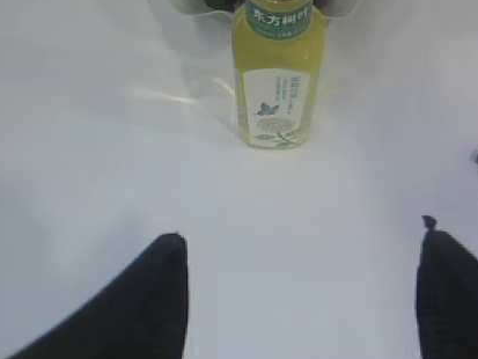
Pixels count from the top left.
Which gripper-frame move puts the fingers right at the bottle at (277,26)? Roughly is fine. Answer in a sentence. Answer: Along the gripper's own axes, the bottle at (277,26) is offset from the fingertips by 1 centimetre left, 1 centimetre up and 23 centimetres forward.
